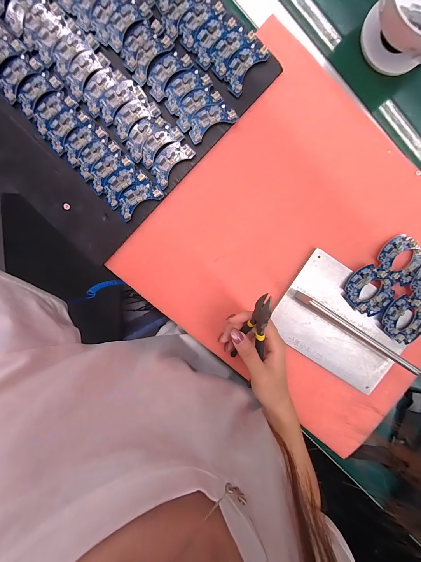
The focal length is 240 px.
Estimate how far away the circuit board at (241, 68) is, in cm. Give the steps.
Endpoints: (262, 43), (227, 88)
Actual span ≈ 7.2 cm
Apparent span = √((262 - 227)² + (88 - 43)²) = 57 px
Distance from the camera = focal length × actual span / apparent span = 240 × 7.2 / 57 = 30.3 cm
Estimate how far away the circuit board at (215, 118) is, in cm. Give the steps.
Endpoints: (188, 134), (232, 108)
Actual span ≈ 6.7 cm
Apparent span = √((232 - 188)² + (134 - 108)²) = 51 px
Distance from the camera = focal length × actual span / apparent span = 240 × 6.7 / 51 = 31.5 cm
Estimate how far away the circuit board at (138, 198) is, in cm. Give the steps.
Endpoints: (119, 214), (158, 187)
Actual span ≈ 6.4 cm
Apparent span = √((158 - 119)² + (214 - 187)²) = 47 px
Distance from the camera = focal length × actual span / apparent span = 240 × 6.4 / 47 = 32.7 cm
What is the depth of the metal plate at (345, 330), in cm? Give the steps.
Endpoints: (290, 285), (418, 373)
Actual span ≈ 23.1 cm
Apparent span = √((418 - 290)² + (373 - 285)²) = 155 px
Distance from the camera = focal length × actual span / apparent span = 240 × 23.1 / 155 = 35.8 cm
